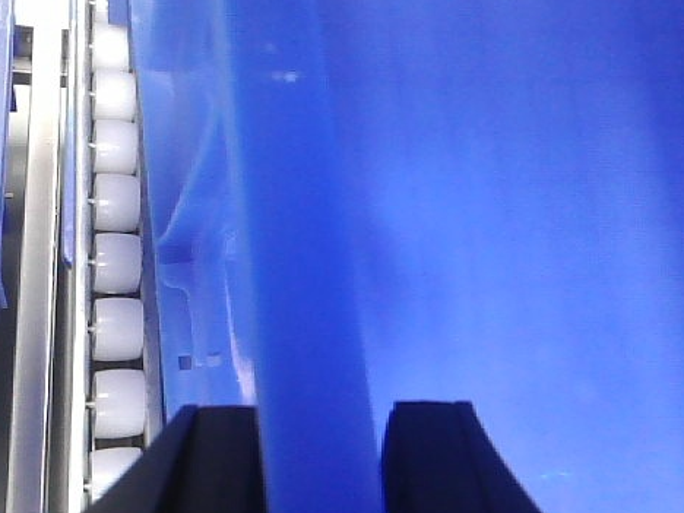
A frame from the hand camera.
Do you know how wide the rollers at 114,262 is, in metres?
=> 0.023 metres.
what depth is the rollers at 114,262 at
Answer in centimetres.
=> 34.6 centimetres.
